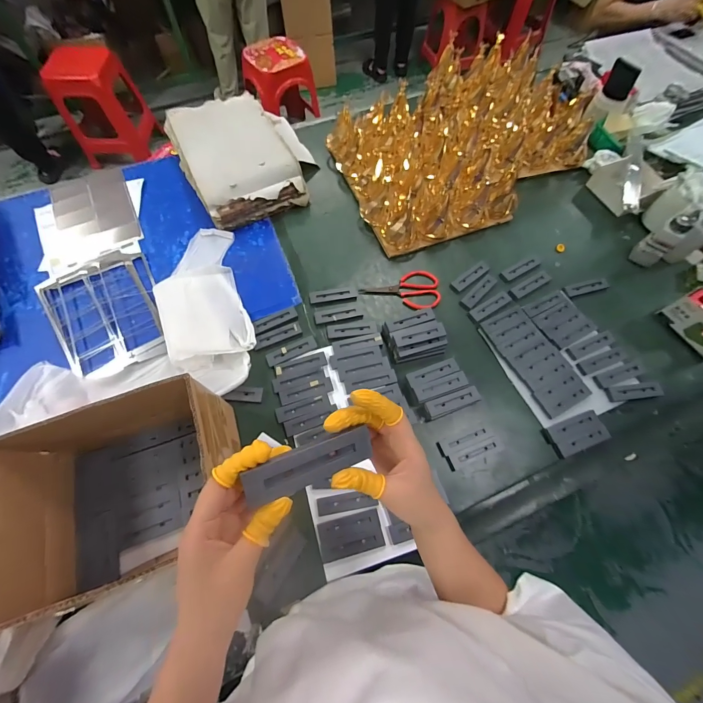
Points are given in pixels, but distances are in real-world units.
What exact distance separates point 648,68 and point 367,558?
171.0cm

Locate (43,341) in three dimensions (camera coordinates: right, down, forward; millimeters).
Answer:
(-663, -22, 700)

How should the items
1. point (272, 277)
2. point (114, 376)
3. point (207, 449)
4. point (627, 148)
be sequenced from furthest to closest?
point (627, 148) > point (272, 277) > point (114, 376) > point (207, 449)

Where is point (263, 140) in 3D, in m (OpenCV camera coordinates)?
(-0.231, -0.555, 0.847)

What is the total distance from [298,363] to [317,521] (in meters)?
0.300

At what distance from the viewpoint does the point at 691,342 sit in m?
0.704

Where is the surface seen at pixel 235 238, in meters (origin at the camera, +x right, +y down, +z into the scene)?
(-0.294, -0.287, 0.821)

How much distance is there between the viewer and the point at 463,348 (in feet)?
2.362

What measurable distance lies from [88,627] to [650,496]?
66.43 inches

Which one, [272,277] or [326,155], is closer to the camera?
[272,277]

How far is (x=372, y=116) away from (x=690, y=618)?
196.0cm

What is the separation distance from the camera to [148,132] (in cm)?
197.2

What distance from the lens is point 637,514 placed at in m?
1.227

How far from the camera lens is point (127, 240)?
81.4cm

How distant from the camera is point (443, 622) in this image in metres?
0.307

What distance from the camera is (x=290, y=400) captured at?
2.180 ft

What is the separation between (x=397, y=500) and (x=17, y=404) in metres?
0.700

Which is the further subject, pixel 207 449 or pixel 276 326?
pixel 276 326

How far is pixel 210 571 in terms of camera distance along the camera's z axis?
234 millimetres

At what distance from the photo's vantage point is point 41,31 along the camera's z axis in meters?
1.722

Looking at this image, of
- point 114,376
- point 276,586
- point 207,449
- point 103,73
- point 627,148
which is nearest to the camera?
point 207,449

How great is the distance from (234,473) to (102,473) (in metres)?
0.501

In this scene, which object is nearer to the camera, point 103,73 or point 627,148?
point 627,148
